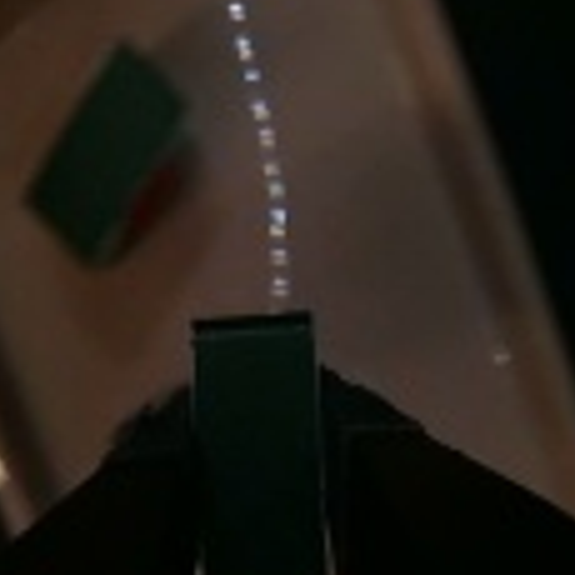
How much distance separates the camera from the surface at x=287, y=12 in inches?
Answer: 8.4
How much distance separates the camera from the surface at x=312, y=52 in inches?
Answer: 8.4
How much distance separates the camera from the pink plate @ x=377, y=92 in inches?
Answer: 8.5
How much distance separates the camera from the surface at x=407, y=517 in inches?
Answer: 3.7
How much distance separates the camera from the surface at x=377, y=67 in inches?
Answer: 8.5
How much distance separates the camera from the surface at x=152, y=532 in inches?
Answer: 3.6
How far is it from the surface at x=257, y=62 over to the pink plate @ x=377, y=92 in inches?
Answer: 1.3
The surface at x=257, y=62 — depth in inches?
Answer: 8.3
